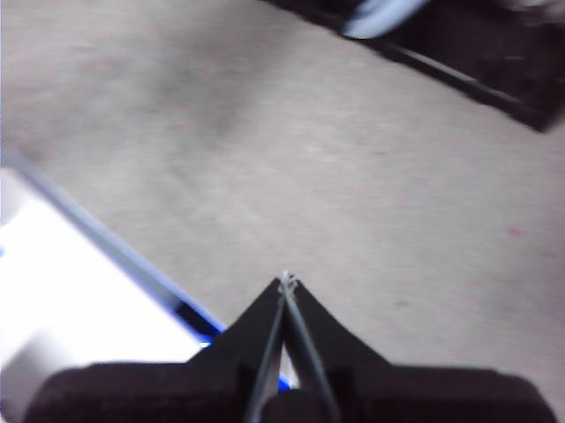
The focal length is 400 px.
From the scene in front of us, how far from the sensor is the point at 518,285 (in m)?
0.39

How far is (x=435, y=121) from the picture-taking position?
44.7cm

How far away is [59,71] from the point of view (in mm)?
564

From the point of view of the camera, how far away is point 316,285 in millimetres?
423

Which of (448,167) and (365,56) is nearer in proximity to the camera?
(448,167)

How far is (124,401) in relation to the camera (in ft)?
0.17

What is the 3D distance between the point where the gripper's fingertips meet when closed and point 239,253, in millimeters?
320

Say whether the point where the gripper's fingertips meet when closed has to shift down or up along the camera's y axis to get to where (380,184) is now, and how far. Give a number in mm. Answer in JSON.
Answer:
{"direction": "up", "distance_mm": 54}

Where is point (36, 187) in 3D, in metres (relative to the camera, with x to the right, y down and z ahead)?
(-0.328, -0.030, 0.519)

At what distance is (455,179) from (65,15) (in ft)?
1.96

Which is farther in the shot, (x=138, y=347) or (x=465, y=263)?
(x=138, y=347)

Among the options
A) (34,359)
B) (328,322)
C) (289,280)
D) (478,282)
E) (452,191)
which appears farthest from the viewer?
(34,359)

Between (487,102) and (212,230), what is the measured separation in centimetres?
33.8

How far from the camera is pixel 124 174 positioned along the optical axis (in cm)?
50.1

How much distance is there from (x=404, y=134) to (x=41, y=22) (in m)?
0.56

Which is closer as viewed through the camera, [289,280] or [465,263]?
[289,280]

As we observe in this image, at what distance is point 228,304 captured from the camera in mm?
435

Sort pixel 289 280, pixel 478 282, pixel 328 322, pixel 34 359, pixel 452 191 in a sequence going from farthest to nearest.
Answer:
1. pixel 34 359
2. pixel 452 191
3. pixel 478 282
4. pixel 289 280
5. pixel 328 322

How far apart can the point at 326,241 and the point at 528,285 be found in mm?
200

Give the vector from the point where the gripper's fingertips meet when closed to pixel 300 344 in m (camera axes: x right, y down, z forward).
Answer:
(0.003, 0.007, -0.036)

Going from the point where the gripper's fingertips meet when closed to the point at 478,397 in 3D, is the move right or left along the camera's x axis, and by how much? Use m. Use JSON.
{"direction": "right", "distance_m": 0.026}

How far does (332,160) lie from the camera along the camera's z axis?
0.46 metres

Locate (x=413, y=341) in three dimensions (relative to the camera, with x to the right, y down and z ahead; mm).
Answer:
(122, 129, 392)

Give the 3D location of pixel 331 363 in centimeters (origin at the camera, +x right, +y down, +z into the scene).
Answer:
(0.8, 3.1, 7.9)

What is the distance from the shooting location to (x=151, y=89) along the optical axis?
52.8 cm

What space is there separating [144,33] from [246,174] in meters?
0.27

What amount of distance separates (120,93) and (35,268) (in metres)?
0.25
